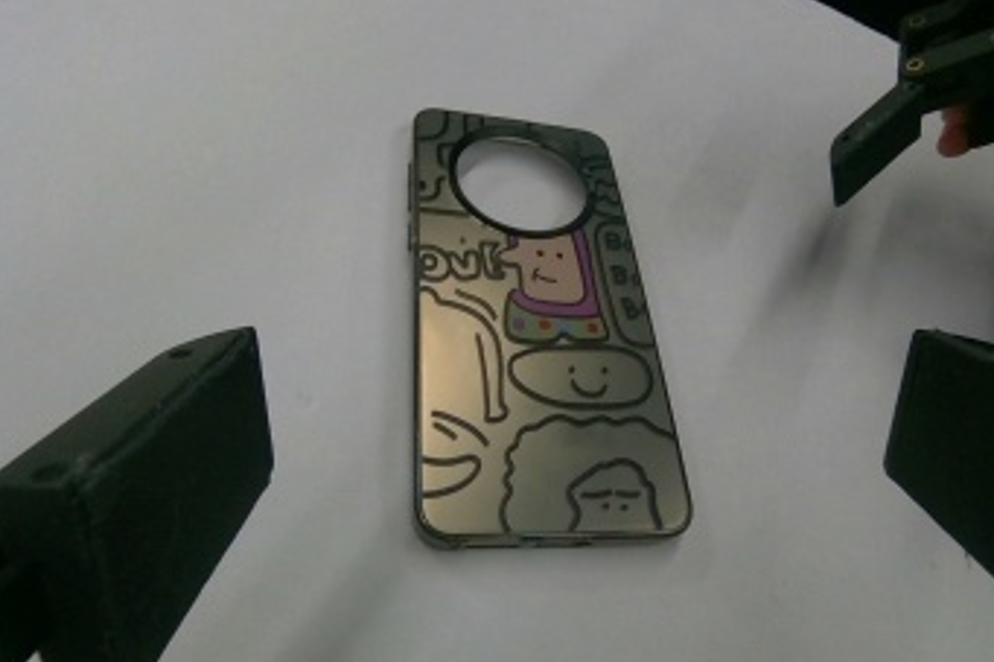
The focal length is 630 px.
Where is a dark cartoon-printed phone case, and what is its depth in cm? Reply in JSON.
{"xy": [546, 435], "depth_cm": 17.9}
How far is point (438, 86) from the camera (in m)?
0.27
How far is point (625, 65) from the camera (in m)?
0.31
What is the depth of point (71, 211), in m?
0.20
